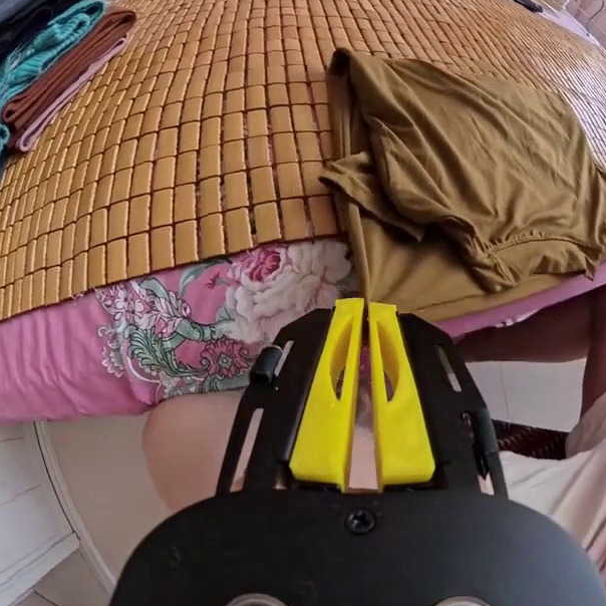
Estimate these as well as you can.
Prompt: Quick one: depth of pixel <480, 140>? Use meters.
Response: Depth: 0.306 m.

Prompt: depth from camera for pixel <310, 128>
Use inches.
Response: Depth: 12.2 in.

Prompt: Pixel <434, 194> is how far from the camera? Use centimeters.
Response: Roughly 27.4 cm.

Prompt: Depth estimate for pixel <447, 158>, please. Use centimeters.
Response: It's 29.5 cm away.

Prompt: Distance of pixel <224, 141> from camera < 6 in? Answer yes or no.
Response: no

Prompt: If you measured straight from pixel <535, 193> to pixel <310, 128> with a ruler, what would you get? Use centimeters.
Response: I'd say 32.5 cm.

